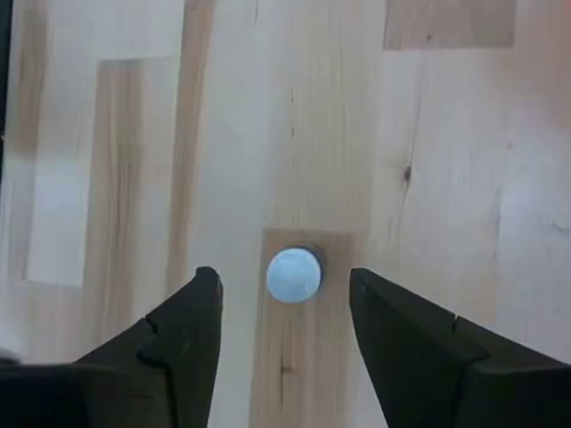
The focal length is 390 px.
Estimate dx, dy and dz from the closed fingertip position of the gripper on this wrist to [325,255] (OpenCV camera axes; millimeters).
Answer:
(15, -3, 48)

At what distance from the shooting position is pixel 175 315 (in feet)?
0.245

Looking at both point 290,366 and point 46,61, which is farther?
point 46,61

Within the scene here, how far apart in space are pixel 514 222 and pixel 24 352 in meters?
0.225

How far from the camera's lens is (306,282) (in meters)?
0.122

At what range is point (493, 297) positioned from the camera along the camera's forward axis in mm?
148

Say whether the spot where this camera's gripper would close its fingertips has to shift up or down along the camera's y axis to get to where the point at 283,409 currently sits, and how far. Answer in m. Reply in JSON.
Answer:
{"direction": "down", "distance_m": 0.062}

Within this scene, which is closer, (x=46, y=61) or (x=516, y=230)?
(x=516, y=230)

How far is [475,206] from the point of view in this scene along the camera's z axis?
5.87 inches

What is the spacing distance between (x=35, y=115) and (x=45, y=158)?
0.023 metres

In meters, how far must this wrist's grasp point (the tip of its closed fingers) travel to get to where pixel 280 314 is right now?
0.055

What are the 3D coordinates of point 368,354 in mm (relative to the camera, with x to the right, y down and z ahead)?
(20, 35, 96)

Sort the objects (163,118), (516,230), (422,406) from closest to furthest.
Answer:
(422,406), (516,230), (163,118)

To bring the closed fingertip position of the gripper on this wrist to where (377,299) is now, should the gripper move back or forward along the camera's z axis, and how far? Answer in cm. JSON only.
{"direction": "back", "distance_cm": 2.1}

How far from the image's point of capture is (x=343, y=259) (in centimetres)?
15.6

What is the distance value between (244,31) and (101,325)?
0.485 feet

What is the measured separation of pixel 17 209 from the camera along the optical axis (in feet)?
0.594

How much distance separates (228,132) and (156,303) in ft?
0.271

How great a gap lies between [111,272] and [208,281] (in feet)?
0.325

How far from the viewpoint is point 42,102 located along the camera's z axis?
0.180 metres

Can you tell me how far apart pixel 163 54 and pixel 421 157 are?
0.120m

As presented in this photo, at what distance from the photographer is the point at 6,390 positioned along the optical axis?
0.033 m

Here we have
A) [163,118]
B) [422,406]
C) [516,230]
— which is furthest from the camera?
[163,118]

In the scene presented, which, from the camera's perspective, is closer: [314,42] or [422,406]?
[422,406]

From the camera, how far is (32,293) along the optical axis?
0.179 meters

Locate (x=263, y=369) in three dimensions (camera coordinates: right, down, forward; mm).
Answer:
(-10, 65, 161)

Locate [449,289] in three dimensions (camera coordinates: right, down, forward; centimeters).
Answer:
(6.1, 2.8, 15.0)
